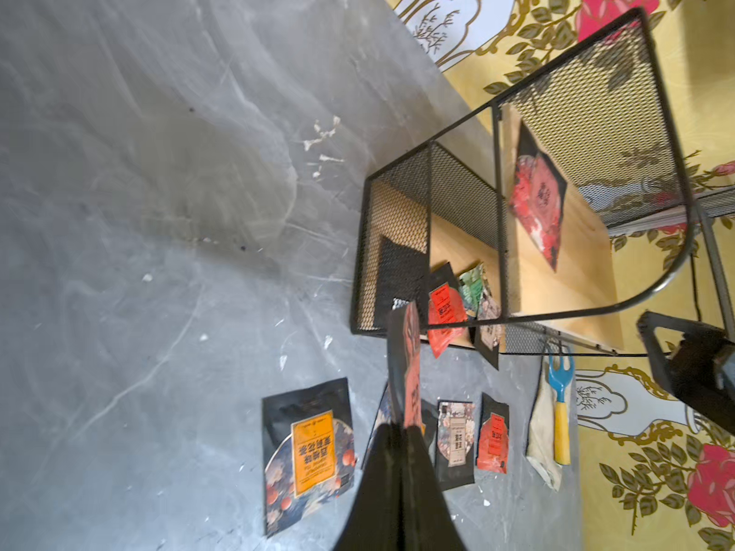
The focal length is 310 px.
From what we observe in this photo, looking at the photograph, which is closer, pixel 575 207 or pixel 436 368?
pixel 575 207

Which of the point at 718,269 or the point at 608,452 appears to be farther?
the point at 608,452

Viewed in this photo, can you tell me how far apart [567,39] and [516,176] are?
0.399 metres

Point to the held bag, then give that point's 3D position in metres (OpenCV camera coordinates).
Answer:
[406, 362], at (0.014, 0.027, 0.105)

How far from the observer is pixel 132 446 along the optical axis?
0.646ft

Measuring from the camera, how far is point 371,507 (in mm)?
64

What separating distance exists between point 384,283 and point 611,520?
2.558ft

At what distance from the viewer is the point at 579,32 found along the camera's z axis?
417mm

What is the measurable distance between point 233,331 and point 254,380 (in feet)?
0.126

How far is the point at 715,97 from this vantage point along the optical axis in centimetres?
45.2

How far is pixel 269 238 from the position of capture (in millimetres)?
265

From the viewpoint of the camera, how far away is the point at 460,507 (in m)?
0.377

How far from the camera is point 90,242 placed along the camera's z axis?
196mm

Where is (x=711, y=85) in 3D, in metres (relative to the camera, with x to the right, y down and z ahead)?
(0.555, -0.286, 0.439)

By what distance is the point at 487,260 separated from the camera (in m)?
0.468

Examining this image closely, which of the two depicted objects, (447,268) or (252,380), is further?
(447,268)

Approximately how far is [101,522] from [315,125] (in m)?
0.310

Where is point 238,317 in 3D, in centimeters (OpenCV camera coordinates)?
(-9.5, 3.0, 24.2)
